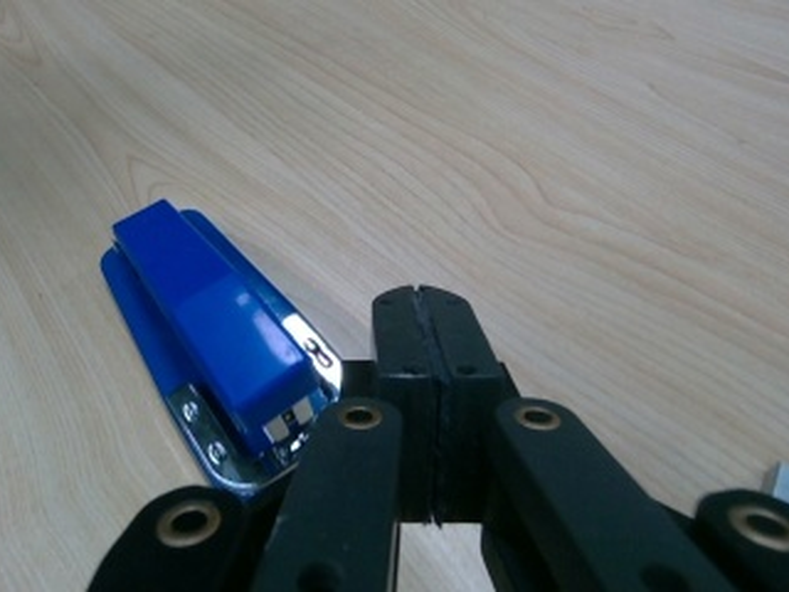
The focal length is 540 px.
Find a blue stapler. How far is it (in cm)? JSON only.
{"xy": [242, 363], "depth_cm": 13.5}
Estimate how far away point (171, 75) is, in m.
0.327
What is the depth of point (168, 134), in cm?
29.1
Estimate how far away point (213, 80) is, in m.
0.321
